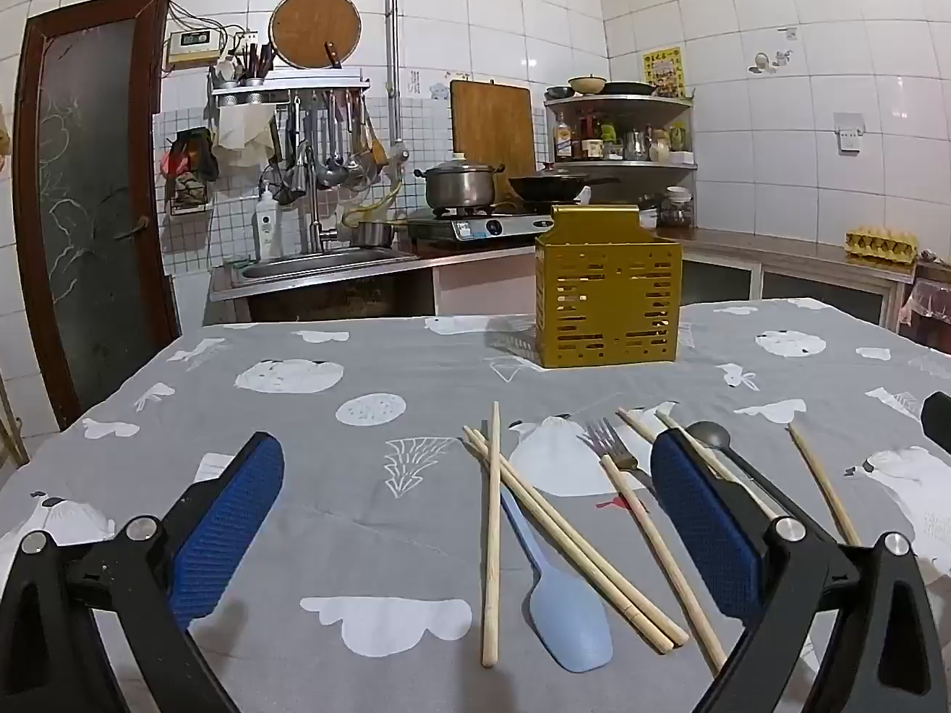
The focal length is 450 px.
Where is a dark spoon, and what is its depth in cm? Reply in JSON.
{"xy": [714, 437], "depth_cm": 29.5}
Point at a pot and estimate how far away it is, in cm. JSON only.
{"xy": [458, 187], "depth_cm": 148.1}
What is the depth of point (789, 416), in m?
0.304
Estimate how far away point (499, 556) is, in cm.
20.3
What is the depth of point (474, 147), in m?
1.872
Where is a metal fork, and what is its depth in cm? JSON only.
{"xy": [610, 440], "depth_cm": 31.4}
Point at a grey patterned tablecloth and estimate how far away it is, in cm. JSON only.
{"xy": [320, 502], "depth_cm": 25.5}
